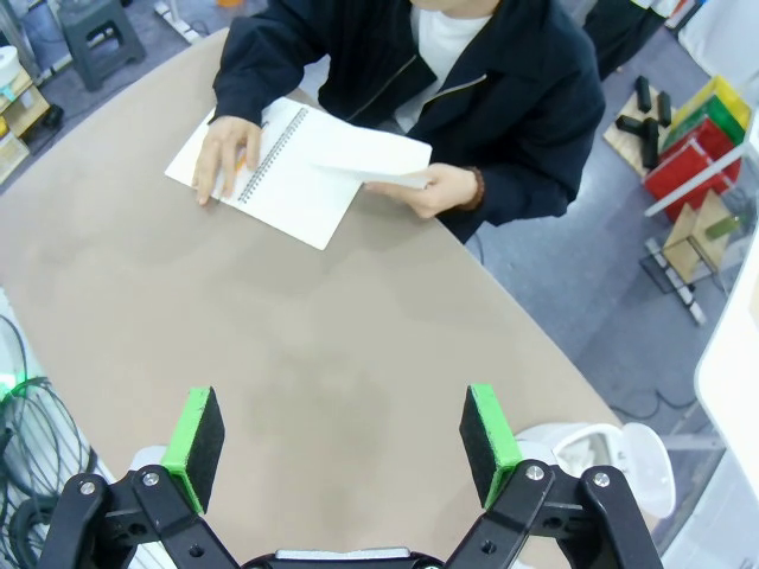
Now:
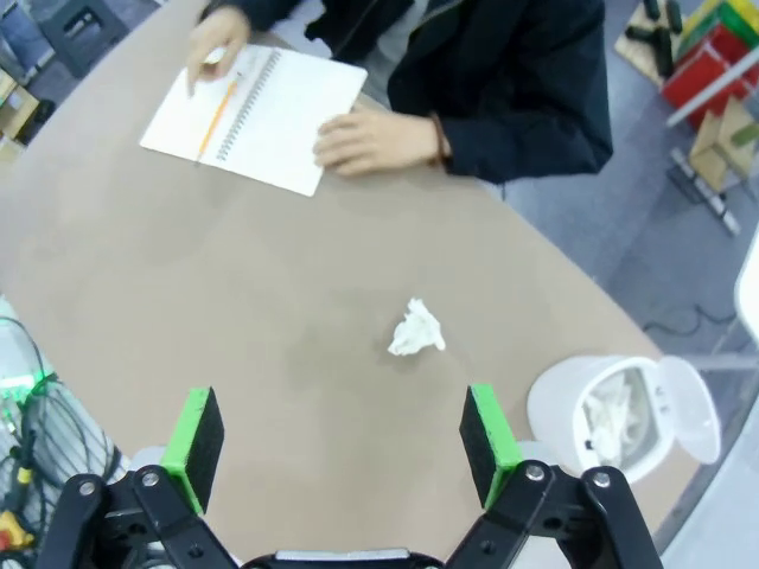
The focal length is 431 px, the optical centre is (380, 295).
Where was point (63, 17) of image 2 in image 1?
[88, 26]
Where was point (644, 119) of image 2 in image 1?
[624, 208]
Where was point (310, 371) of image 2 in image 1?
[301, 412]
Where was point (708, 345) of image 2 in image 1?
[666, 428]
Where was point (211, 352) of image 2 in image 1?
[208, 382]
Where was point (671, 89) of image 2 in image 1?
[654, 181]
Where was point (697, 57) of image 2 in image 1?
[682, 151]
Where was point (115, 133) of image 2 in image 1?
[140, 156]
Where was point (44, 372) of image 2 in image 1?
[27, 375]
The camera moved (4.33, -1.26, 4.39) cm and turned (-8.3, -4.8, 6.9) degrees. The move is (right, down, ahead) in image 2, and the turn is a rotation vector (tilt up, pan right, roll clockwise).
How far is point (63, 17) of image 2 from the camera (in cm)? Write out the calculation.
Match in image 1: (88, 26)
Lens distortion: too large to triangulate
Estimated depth ~ 113.3 cm
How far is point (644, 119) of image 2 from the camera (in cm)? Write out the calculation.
Match in image 1: (624, 208)
Lens distortion: too large to triangulate
Estimated depth ~ 154.8 cm
